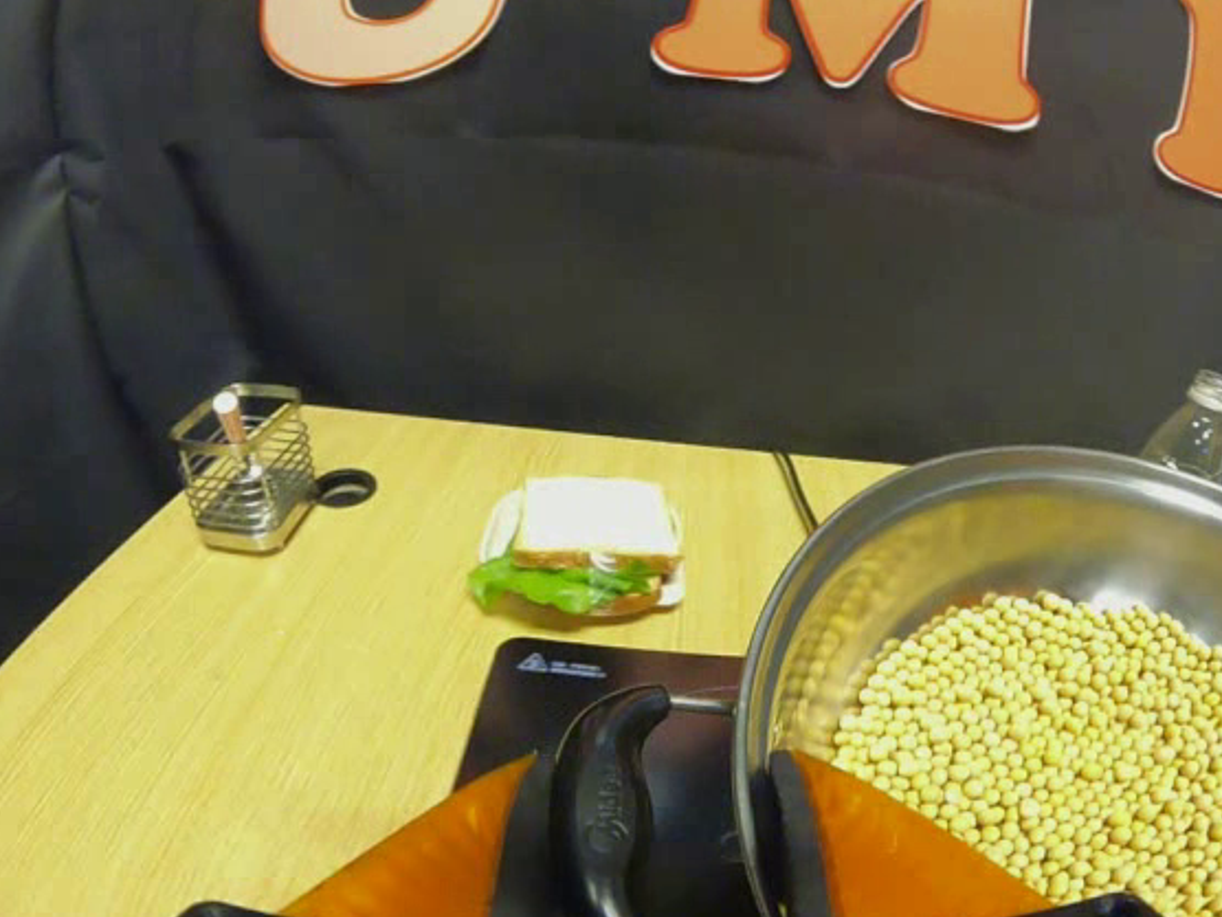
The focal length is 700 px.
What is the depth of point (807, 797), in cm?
10.9
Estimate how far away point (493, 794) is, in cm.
11.5
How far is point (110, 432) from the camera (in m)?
0.604
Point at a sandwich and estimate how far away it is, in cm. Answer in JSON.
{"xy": [587, 561], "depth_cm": 42.5}
